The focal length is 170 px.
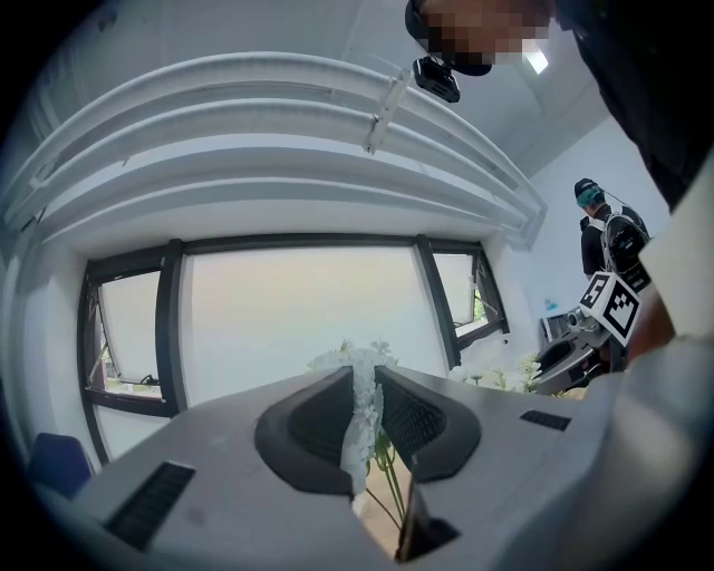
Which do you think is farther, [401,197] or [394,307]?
[394,307]

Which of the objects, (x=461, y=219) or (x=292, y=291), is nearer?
(x=292, y=291)

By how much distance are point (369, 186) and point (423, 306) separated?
883mm

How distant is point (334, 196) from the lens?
76.9 centimetres

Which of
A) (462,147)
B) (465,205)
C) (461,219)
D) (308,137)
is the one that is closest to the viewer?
(308,137)

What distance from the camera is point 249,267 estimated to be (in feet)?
2.819

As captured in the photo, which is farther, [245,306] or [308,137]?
[245,306]

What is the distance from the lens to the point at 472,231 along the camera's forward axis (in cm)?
134.4

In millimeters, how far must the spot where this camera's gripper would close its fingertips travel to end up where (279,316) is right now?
862

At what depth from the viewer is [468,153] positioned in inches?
31.35

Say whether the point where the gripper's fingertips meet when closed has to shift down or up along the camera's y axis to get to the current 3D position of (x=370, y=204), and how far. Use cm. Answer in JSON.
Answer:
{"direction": "up", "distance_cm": 47.9}

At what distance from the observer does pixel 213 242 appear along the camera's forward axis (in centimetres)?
76.4

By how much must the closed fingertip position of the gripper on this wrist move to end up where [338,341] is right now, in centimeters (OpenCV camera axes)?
(-11.5, 26.7, 80.7)

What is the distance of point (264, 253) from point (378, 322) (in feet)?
2.643

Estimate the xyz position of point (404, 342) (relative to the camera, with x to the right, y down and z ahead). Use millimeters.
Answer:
(306, 380, 1049)

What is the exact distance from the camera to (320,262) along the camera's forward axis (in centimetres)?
101.4

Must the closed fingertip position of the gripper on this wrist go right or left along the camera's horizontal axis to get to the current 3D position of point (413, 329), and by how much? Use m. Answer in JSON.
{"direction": "right", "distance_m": 0.372}

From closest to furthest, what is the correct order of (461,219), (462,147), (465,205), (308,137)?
(308,137), (462,147), (461,219), (465,205)

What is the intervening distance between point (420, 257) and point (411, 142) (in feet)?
2.628

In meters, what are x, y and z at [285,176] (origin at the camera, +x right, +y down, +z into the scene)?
(-0.360, -0.539, 0.714)

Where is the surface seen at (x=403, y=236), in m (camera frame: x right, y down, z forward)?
(0.348, -0.368, 1.235)

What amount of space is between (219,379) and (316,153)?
123.3 centimetres

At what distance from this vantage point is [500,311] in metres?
1.390

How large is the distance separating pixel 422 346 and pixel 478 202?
1.358 metres

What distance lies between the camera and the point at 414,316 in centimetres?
113.3

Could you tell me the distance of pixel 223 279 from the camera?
0.792 metres

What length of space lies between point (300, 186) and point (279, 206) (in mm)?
143
